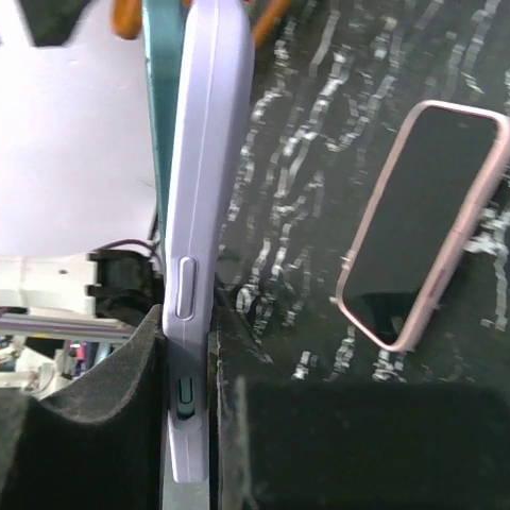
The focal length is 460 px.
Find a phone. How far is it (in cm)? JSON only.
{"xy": [457, 140], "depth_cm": 26.4}
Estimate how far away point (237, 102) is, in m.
0.08
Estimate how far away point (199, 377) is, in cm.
11.3
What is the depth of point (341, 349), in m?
0.35
